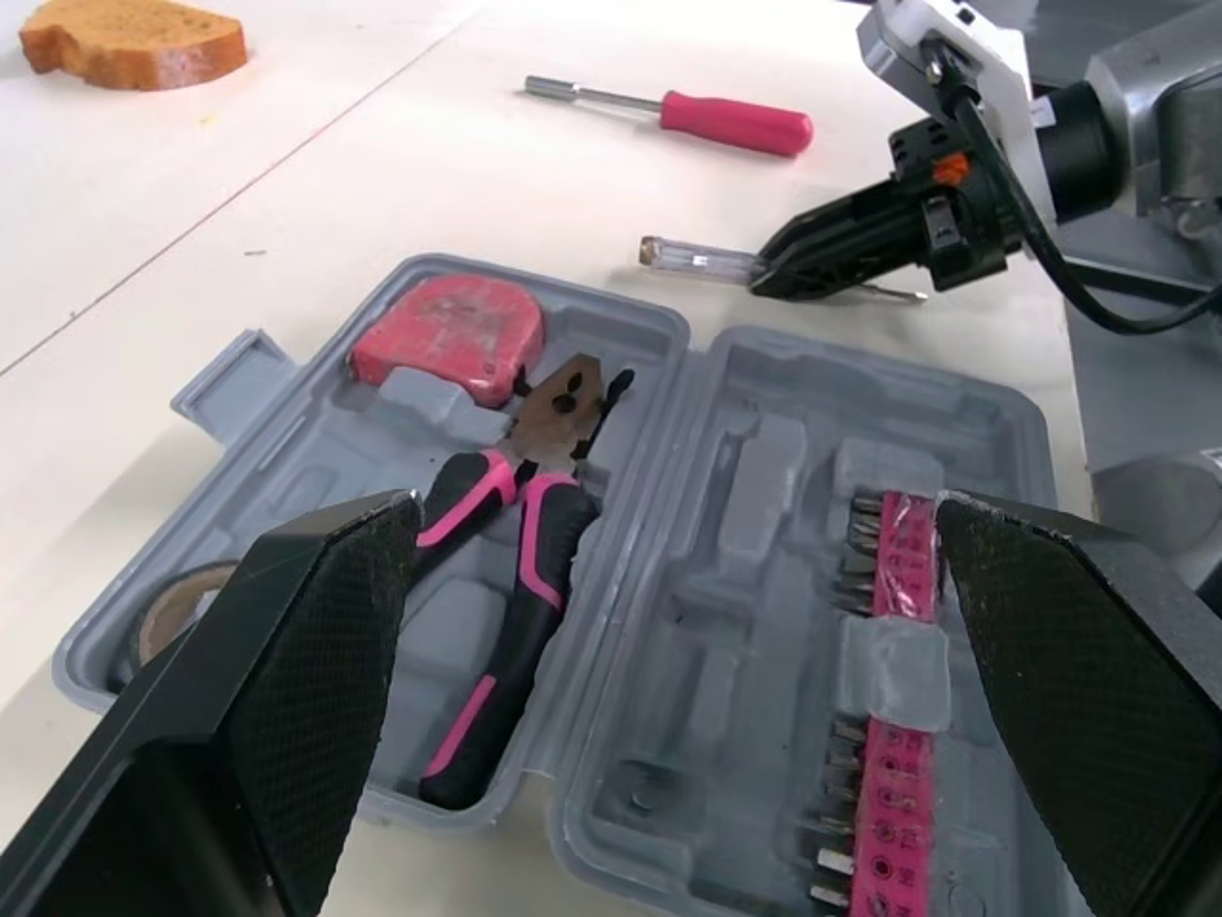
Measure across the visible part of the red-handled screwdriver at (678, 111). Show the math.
Real span ≈ 17.3 cm
Edges: (526, 81), (810, 138)
Span in pixels = √((810 - 526)² + (138 - 81)²) = 290 px
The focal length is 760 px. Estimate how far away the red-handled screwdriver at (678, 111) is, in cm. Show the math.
Distance = focal length · real span / span in pixels = 760 · 17.3 / 290 = 45.3 cm
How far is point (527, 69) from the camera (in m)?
0.477
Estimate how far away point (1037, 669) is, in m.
0.079
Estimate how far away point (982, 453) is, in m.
0.262
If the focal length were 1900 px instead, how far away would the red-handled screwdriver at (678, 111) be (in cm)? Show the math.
Distance = focal length · real span / span in pixels = 1900 · 17.3 / 290 = 113.3 cm
